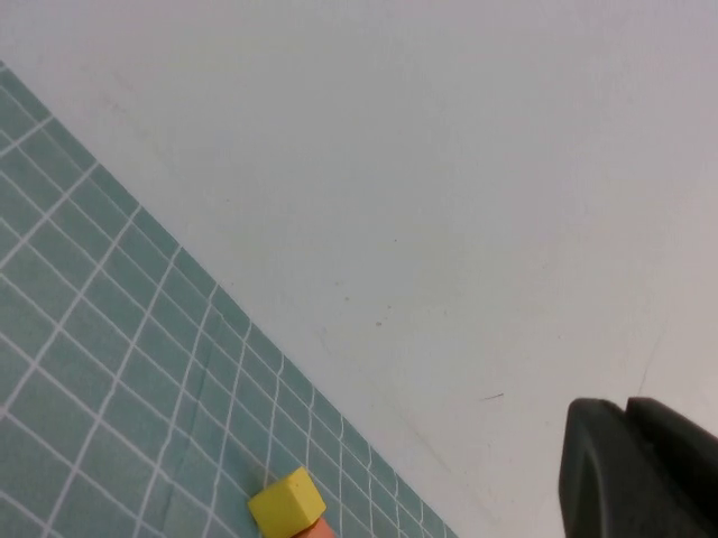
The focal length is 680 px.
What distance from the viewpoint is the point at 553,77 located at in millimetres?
603

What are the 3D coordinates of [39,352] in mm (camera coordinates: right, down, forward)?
(-186, 44, 401)

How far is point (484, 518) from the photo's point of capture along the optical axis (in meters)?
0.835

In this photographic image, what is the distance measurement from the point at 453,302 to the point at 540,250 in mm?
99

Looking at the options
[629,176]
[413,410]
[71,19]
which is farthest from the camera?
[413,410]

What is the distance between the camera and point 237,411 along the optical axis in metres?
0.556

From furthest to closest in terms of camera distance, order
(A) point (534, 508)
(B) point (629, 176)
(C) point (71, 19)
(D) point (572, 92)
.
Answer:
(A) point (534, 508) > (B) point (629, 176) > (D) point (572, 92) > (C) point (71, 19)

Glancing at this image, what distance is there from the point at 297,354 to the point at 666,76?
436 mm

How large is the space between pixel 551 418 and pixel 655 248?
223mm

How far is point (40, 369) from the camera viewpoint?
1.293 feet

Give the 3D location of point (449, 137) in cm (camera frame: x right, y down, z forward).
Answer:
(8.1, -12.6, 61.8)

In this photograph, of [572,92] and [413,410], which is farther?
[413,410]

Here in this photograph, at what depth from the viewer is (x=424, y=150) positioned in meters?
0.621

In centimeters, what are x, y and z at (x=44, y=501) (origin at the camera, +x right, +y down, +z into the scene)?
(-15.8, 11.2, 34.4)

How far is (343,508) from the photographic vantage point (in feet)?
2.040

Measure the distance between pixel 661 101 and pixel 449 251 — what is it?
0.233 meters

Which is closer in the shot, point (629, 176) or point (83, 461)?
point (83, 461)

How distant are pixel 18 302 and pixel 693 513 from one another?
1.345 ft

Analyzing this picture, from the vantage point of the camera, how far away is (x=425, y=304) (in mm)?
694

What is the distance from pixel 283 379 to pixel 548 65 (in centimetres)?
37.6

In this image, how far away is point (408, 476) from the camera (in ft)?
2.606

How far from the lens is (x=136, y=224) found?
585mm

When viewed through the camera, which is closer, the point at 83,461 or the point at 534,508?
the point at 83,461
